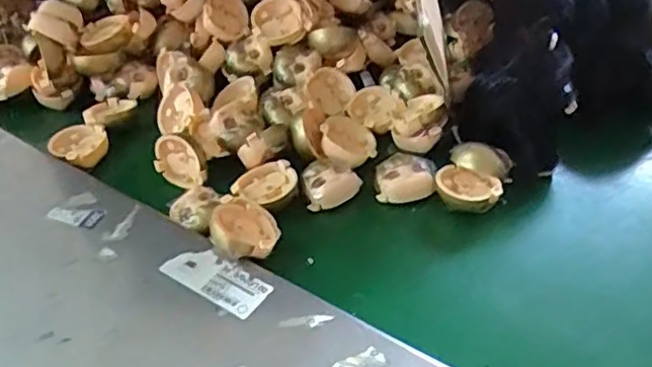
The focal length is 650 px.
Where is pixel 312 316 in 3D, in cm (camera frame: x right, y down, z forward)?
(-0.9, 8.5, 41.8)

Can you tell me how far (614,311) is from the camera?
43.7cm

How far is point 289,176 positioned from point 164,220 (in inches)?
4.09

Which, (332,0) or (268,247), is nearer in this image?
(268,247)

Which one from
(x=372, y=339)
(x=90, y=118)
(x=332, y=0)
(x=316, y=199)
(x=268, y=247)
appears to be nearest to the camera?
(x=372, y=339)

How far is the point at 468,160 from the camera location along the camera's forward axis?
0.521 m

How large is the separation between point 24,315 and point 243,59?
0.308m

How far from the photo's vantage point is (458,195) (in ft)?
1.642

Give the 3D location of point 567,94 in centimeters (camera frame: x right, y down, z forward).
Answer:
(19.4, -7.1, 52.2)

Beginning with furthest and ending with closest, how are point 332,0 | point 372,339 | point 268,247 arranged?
point 332,0
point 268,247
point 372,339

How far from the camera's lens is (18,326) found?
1.391 feet

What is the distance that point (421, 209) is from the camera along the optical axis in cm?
51.9

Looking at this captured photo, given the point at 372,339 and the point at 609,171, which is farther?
the point at 609,171

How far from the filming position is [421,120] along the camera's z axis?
20.96 inches

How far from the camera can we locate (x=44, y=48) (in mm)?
635

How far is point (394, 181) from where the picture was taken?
51.8 centimetres

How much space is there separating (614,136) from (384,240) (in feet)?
0.746

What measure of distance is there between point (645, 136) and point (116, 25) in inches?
19.81

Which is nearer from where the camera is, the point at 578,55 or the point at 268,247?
the point at 268,247

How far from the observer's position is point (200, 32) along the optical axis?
636 millimetres

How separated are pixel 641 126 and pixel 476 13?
183 mm

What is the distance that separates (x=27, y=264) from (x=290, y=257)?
7.40 inches

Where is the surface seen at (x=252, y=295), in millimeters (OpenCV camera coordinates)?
(-49, 75, 434)
